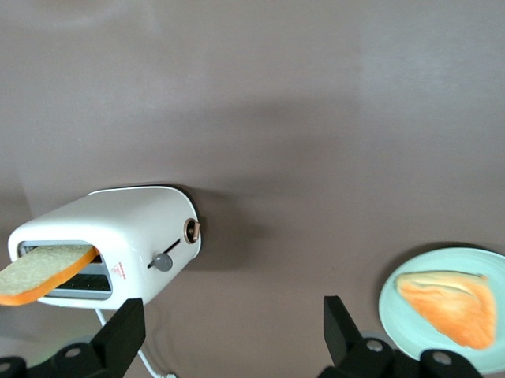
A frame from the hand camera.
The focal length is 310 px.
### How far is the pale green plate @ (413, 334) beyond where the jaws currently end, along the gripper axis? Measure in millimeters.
273

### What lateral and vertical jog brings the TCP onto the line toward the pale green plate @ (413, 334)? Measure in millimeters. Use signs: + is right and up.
(243, -200)

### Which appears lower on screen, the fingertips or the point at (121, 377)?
the point at (121, 377)

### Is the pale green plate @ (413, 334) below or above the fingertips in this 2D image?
below

